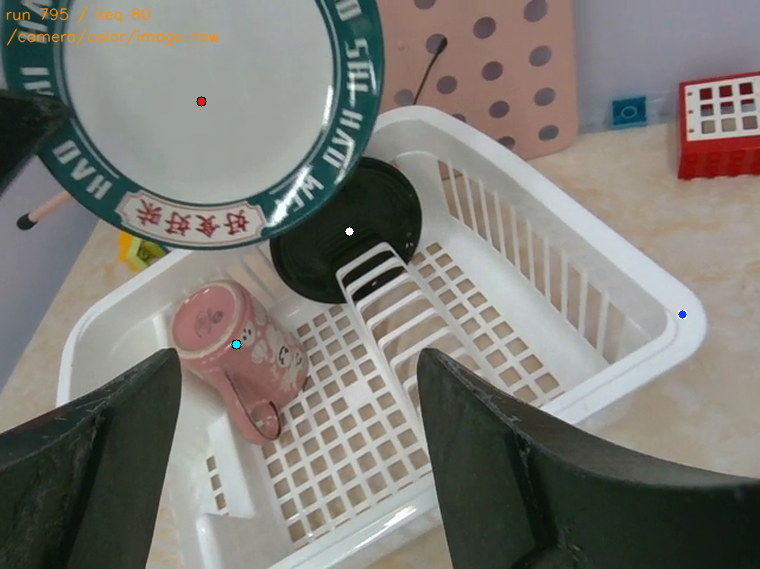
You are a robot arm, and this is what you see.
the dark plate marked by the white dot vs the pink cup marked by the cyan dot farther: the dark plate
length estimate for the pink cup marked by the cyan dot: 14 centimetres
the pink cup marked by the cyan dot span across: 8 centimetres
